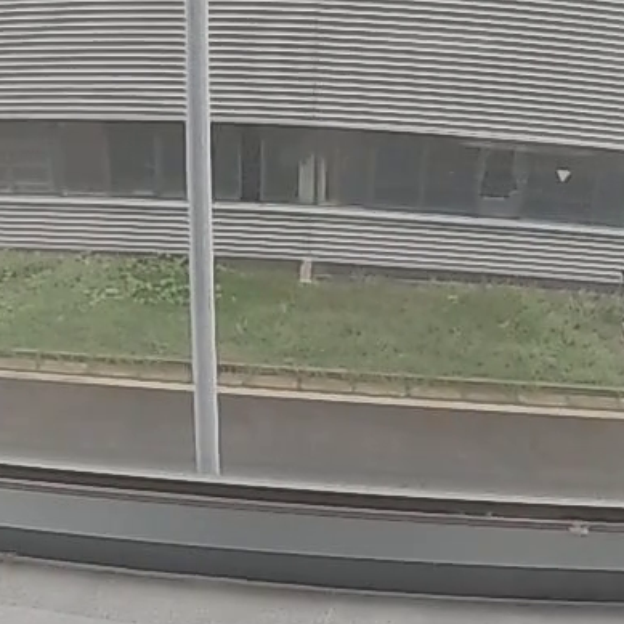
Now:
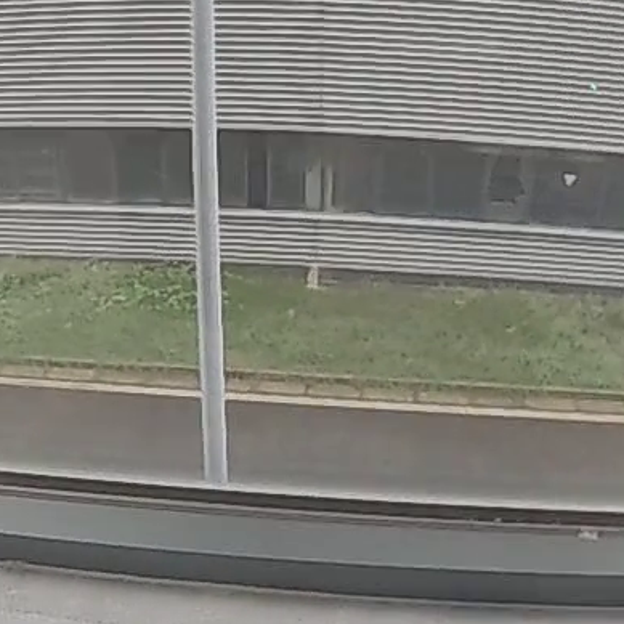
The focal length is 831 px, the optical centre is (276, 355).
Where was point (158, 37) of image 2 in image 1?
[151, 29]
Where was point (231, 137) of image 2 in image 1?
[225, 130]
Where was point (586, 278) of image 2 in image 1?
[578, 274]
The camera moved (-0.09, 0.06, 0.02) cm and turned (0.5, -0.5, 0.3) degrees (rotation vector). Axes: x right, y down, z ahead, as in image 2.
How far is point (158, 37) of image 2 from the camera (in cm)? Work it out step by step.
Match in image 1: (151, 29)
Lens distortion: too large to triangulate
Estimated depth ~ 61.1 cm
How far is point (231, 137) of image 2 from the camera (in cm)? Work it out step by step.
Match in image 1: (225, 130)
Lens distortion: small
Corrected for the turn = (225, 130) rotated by (-0.5, 0.5, -0.3) degrees = (231, 138)
Shift in y = 138 - 137 = 1 px, too small to triangulate
Estimated depth ~ 64.9 cm
